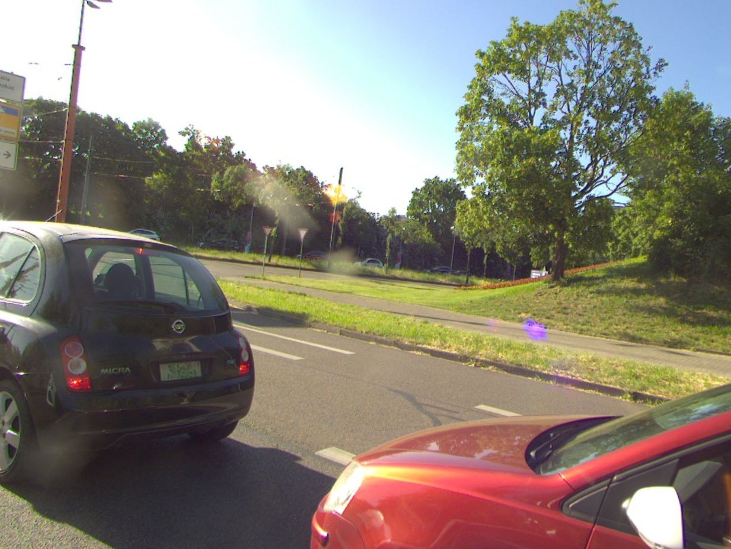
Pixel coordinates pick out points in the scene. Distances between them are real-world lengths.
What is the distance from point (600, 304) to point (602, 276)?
3815 mm

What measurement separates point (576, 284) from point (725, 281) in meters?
5.48

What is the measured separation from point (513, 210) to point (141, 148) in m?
61.7

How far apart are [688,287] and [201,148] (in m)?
68.0

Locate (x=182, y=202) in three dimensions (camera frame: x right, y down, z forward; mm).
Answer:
(-22710, -8620, 75198)

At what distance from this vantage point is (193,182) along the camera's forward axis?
79.8 metres

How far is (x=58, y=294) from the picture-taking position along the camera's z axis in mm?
3668

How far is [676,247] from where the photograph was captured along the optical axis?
67.4ft

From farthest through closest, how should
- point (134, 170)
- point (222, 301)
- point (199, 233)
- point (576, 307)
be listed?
point (199, 233) → point (134, 170) → point (576, 307) → point (222, 301)

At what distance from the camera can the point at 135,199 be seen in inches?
2673

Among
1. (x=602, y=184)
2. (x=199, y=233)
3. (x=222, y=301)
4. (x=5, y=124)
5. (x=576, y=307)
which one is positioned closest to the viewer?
(x=222, y=301)

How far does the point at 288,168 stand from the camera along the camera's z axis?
4737cm

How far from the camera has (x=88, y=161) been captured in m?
64.7

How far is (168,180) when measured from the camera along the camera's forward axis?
7975cm

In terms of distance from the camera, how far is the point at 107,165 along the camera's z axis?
64.5 metres

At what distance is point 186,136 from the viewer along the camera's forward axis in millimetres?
76800

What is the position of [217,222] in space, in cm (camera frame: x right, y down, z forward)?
(-1862, -638, 7592)

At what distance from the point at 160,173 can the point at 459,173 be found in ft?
188

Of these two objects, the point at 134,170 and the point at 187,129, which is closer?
the point at 134,170

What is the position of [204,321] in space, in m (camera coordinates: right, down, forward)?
(-1.12, 0.32, 4.18)

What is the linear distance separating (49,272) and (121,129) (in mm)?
77675

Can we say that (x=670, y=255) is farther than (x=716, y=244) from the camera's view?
Yes

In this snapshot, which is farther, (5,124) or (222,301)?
(5,124)
